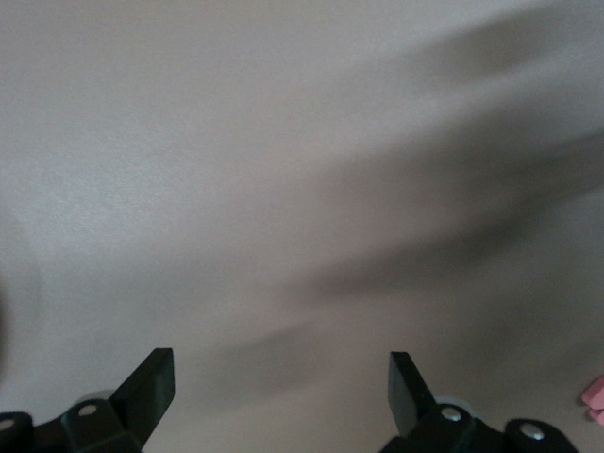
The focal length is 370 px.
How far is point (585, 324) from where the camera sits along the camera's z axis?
25.4 cm

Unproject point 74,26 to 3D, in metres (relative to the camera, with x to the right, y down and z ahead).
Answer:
(-0.140, -0.124, 0.220)

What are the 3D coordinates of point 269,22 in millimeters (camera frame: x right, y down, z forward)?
(-22, -127, 221)

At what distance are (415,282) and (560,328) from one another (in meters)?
0.11

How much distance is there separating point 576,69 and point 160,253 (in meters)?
0.29

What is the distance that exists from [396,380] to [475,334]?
0.15 meters

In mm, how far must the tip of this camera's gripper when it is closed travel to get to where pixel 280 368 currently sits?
99

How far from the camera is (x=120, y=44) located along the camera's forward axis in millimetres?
222

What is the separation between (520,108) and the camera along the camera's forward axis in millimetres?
231

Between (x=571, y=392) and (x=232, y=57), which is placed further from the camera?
(x=571, y=392)

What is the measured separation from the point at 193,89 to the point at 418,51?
0.14m

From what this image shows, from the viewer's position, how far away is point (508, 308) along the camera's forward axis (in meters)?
0.25

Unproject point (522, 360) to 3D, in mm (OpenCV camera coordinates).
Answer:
(155, 93, 258)

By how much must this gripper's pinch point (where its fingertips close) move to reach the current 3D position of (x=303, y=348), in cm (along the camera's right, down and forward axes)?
(0.9, 2.0, 9.0)

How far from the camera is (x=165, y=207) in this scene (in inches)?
9.37

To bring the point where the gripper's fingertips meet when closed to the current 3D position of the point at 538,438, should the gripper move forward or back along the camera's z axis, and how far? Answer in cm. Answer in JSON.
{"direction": "back", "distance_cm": 7.2}

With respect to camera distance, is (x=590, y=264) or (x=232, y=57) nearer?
(x=232, y=57)

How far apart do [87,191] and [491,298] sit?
0.917 feet

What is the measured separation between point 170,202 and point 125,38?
103mm

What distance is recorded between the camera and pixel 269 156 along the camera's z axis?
23.4 centimetres

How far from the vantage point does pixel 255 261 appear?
0.801ft

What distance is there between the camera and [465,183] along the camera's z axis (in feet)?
0.78

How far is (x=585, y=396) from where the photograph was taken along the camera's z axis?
0.852 feet

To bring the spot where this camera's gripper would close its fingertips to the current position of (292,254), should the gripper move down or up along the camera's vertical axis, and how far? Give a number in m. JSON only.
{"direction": "up", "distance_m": 0.046}

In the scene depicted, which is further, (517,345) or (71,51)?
(517,345)
